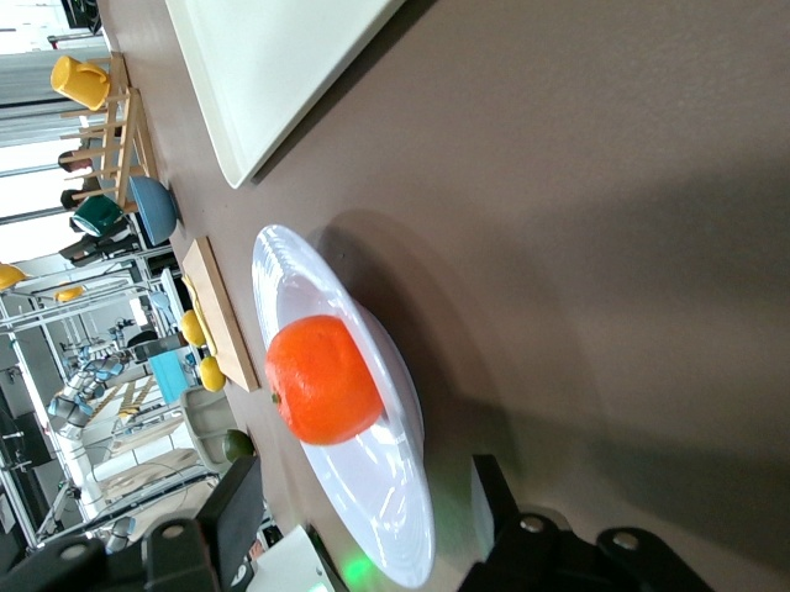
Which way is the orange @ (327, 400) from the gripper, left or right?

left

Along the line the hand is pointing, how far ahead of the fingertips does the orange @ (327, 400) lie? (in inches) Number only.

3

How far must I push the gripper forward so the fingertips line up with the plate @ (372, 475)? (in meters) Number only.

0.14

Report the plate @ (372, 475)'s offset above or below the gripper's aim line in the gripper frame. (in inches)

3 down

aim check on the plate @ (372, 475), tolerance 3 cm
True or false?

false

